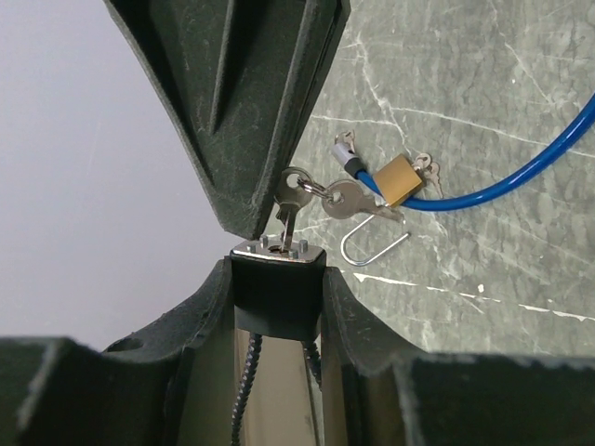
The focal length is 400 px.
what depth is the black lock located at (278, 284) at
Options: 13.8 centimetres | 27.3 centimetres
13.8 centimetres
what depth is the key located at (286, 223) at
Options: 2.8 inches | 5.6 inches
5.6 inches
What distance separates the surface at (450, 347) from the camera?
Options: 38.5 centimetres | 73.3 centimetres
38.5 centimetres
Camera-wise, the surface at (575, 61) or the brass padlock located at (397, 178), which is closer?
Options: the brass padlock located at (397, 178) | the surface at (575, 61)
the surface at (575, 61)
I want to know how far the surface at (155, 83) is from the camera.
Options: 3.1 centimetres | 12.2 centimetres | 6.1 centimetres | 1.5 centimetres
12.2 centimetres
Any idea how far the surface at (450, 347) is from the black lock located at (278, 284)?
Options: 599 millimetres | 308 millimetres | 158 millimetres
308 millimetres
